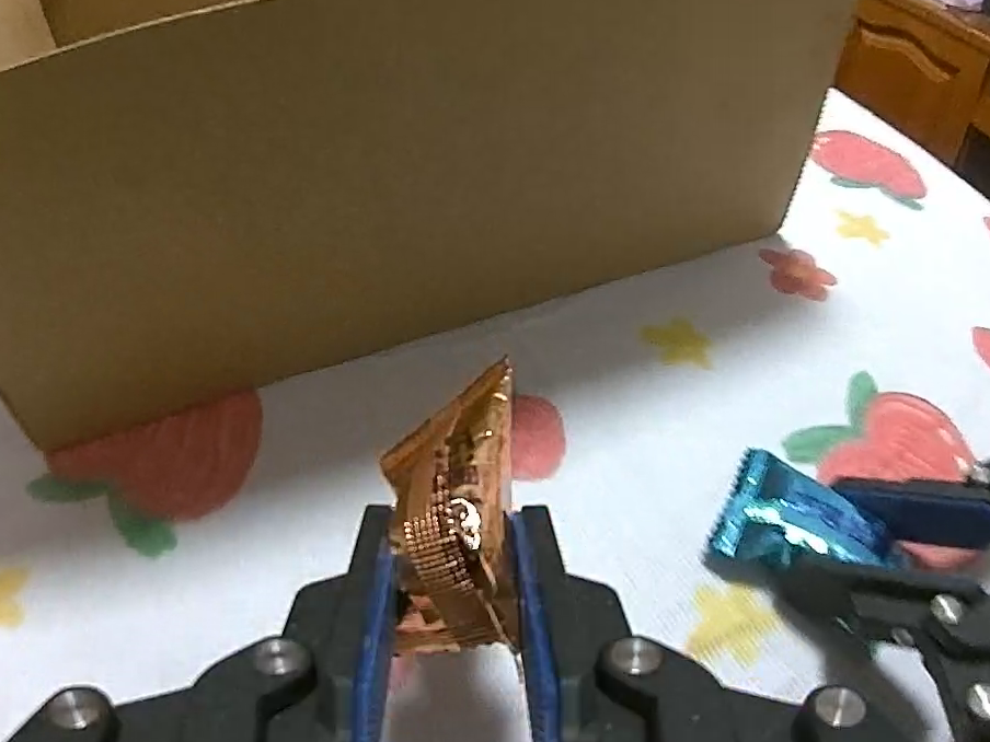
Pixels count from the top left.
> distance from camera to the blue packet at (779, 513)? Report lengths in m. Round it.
Somewhere near 0.16 metres.
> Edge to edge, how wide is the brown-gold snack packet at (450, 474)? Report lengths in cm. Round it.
Best guess: 2 centimetres.
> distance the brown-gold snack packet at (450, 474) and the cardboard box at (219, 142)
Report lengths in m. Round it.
approx 0.09 metres
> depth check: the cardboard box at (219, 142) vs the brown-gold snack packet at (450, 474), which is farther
That would be the cardboard box.
